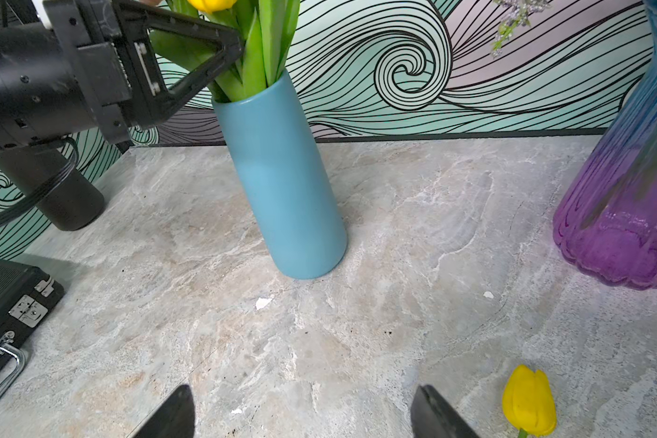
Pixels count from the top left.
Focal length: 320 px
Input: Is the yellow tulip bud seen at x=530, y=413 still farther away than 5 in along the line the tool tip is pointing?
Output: no
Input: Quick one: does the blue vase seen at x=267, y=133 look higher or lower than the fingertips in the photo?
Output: The blue vase seen at x=267, y=133 is higher in the photo.
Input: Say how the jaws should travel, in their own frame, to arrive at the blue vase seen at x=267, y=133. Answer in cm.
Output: Measured from the fingertips in the gripper's frame, the blue vase seen at x=267, y=133 lies 2.9 cm to the left, 3.2 cm up and 20.9 cm forward.
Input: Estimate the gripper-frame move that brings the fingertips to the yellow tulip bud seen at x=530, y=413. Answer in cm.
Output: Move 17.3 cm to the right, 13.7 cm down and 9.2 cm forward.
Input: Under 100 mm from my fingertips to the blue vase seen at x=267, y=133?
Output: no
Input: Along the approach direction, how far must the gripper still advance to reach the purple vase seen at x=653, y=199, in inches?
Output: About 6.4 in.
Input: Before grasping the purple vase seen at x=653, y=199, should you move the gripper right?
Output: yes
